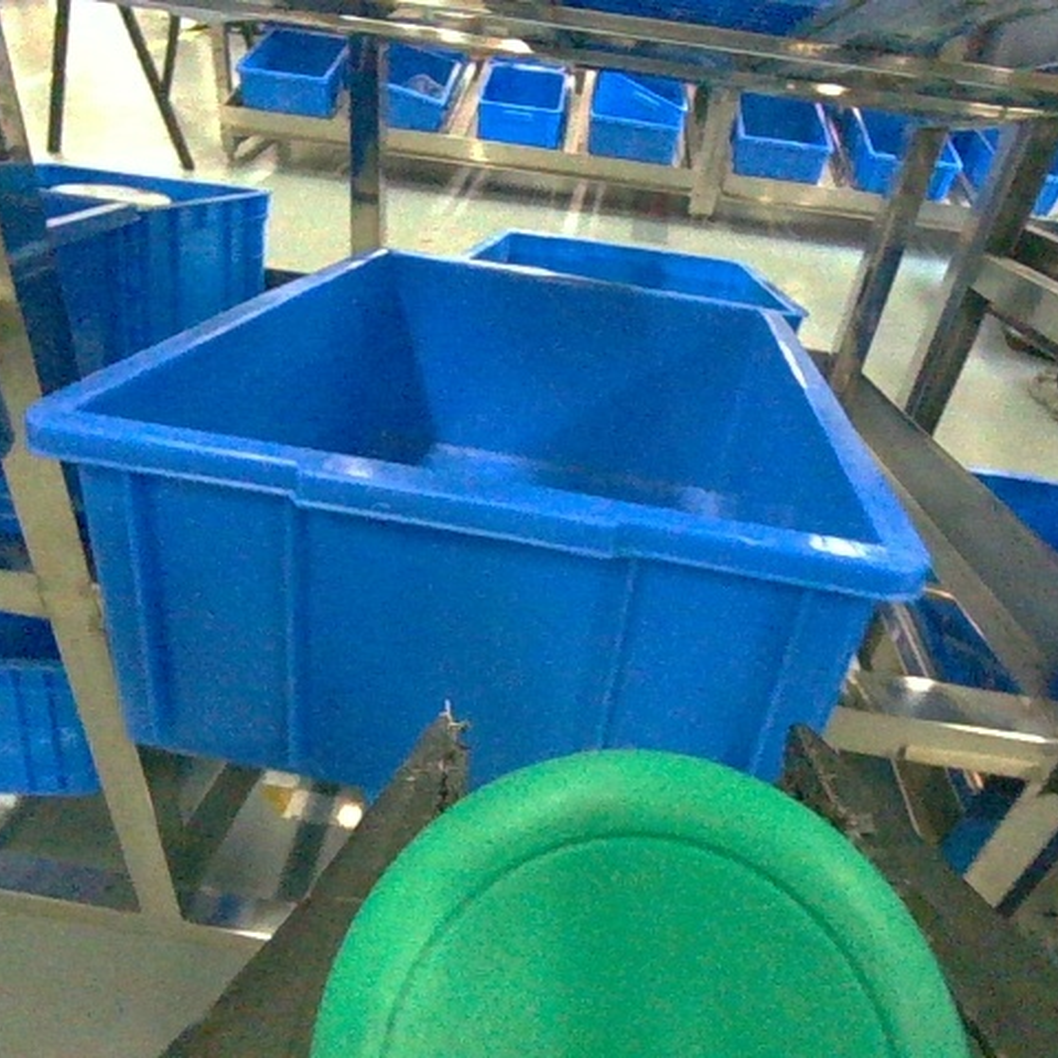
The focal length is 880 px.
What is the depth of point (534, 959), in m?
0.062
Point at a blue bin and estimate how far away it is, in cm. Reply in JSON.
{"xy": [415, 486], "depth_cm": 32.7}
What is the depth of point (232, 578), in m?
0.367
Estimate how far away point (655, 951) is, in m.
0.063
